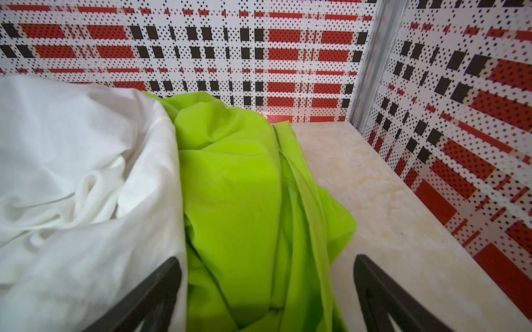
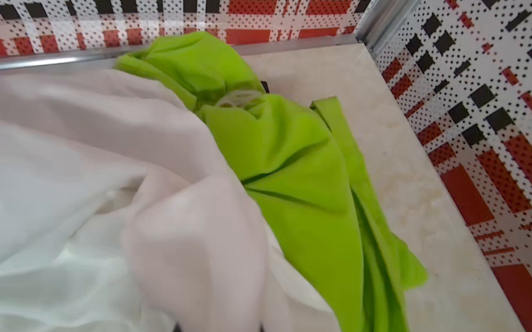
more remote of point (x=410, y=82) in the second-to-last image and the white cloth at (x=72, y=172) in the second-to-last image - point (x=410, y=82) in the second-to-last image
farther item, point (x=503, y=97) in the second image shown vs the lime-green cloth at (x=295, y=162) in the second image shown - point (x=503, y=97) in the second image shown
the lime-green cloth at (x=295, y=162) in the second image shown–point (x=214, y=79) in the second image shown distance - 10.1 cm
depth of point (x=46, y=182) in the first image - 12.3 cm
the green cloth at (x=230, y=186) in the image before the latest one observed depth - 12.9 cm
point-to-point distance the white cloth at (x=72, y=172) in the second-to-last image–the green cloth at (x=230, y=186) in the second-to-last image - 10.4 cm
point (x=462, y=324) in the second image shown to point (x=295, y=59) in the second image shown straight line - 32.7 cm
